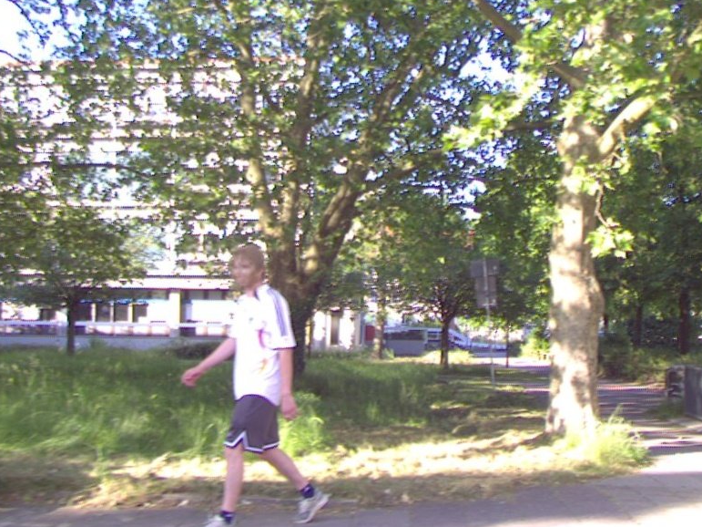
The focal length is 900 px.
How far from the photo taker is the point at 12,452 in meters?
8.37

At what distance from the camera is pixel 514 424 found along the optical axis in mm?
13323

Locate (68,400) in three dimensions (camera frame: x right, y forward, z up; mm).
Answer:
(-3348, 10535, -1567)

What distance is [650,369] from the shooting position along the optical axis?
2874 centimetres

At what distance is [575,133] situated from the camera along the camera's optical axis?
10709mm

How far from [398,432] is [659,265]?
2654 cm

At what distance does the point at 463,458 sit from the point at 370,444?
5.54ft

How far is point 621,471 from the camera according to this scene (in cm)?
881

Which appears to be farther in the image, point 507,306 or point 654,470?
point 507,306

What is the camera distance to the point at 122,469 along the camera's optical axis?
7100mm

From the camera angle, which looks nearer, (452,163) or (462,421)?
(462,421)

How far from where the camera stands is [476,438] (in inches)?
441

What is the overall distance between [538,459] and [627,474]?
2.83ft

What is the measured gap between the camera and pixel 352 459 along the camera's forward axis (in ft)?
28.7

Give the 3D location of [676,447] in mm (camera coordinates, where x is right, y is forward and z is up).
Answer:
(4012, 11217, -2195)

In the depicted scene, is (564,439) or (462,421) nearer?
(564,439)

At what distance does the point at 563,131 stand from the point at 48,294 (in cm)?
3301

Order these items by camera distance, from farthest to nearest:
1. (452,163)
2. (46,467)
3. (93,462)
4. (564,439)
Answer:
(452,163) → (564,439) → (93,462) → (46,467)

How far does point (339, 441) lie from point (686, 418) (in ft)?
24.8

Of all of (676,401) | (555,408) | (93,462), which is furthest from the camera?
(676,401)

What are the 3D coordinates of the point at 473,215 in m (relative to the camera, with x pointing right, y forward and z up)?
(3.25, 24.43, 1.21)

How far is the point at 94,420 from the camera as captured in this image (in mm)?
9723

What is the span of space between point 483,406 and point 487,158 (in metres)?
7.50
